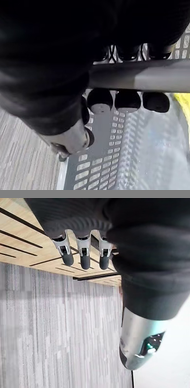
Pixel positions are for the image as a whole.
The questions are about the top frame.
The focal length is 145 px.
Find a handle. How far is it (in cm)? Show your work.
Pixel: (179, 75)
Edge pixels: (172, 92), (172, 59)
Size in the image = 92 - 59 = 33 px
Real size ≈ 1.7 cm
Depth = focal length × real size / size in the image = 145 × 1.7 / 33 = 7.5 cm
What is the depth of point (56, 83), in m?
0.055
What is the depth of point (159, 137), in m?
0.321
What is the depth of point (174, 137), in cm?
30.6
